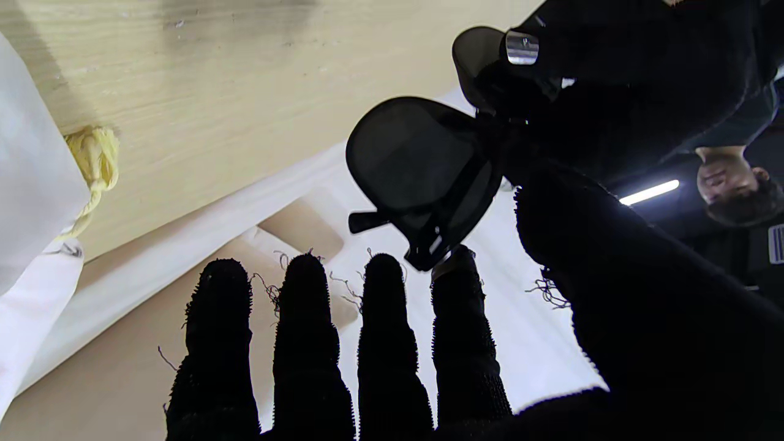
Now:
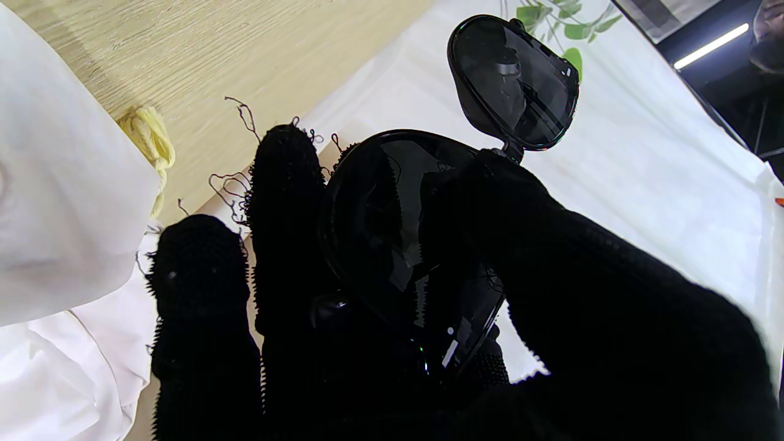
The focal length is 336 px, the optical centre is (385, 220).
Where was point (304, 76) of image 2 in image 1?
[281, 137]
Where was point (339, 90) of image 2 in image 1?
[313, 157]
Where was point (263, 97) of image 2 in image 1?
[233, 147]
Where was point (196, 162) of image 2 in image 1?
[145, 191]
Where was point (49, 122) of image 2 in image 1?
out of view
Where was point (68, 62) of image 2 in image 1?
[35, 71]
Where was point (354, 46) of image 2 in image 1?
[336, 123]
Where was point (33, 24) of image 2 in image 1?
[8, 32]
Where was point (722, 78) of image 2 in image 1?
[657, 221]
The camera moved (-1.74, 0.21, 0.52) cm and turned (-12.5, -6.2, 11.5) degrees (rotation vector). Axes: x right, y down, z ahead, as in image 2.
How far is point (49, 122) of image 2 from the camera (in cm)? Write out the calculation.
Match in image 1: out of view, so can't triangulate
Depth by eye ≈ 11.1 cm
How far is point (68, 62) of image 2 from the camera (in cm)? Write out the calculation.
Match in image 1: (35, 71)
Lens distortion: too large to triangulate
Depth by eye ≈ 16.2 cm
